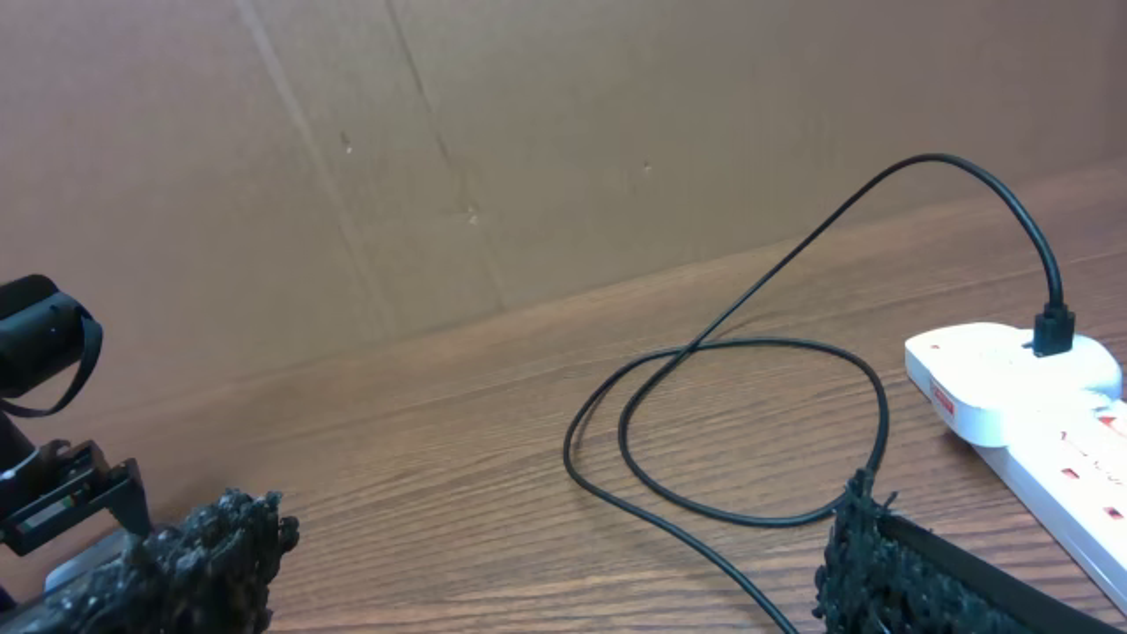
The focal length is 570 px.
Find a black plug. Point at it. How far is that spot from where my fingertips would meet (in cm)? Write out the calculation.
Where the fingertips would meet: at (557, 525), depth ≈ 9.5 cm
Black plug: at (1053, 328), depth ≈ 25.9 cm
Ahead = object depth - fingertip depth = 25.9 - 9.5 = 16.4 cm
Right of the fingertips ≈ 22.7 cm
Down from the fingertips ≈ -2.9 cm
Distance = sqrt(ahead^2 + right^2 + down^2) = sqrt(16.4^2 + 22.7^2 + (-2.9)^2) = 28.2 cm
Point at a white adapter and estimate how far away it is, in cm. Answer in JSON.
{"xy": [1031, 405], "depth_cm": 25.9}
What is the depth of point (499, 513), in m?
0.37
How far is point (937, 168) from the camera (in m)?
0.56
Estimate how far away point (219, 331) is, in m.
0.71
